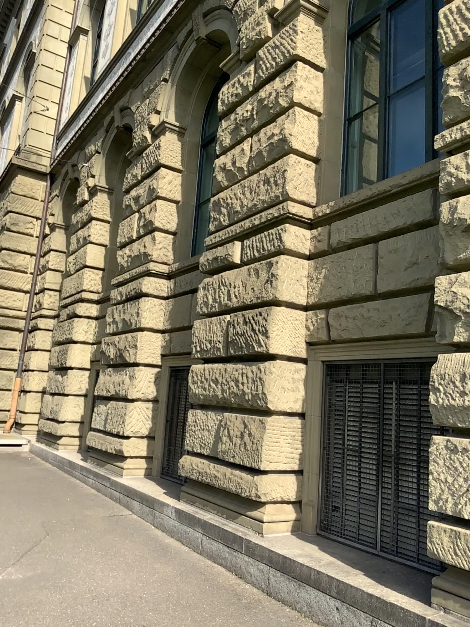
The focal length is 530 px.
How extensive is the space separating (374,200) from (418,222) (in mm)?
556

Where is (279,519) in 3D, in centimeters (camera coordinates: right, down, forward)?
(39, 184, 457)

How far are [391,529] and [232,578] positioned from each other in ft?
4.38

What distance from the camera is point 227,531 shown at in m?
4.72

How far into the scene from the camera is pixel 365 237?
4.57 metres

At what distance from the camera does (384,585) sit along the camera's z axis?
11.2ft

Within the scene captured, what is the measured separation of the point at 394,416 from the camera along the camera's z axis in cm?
427

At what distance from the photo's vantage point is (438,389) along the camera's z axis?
3227 mm

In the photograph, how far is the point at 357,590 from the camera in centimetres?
339

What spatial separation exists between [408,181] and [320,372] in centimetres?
185

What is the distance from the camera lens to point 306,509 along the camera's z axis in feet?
15.5

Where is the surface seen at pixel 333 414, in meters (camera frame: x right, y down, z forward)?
(0.90, 0.98, 4.82)

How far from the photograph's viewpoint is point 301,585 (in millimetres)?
3814

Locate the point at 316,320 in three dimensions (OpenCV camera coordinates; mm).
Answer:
(760, 131, 4895)

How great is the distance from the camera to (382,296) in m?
4.29

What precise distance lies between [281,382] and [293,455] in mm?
649
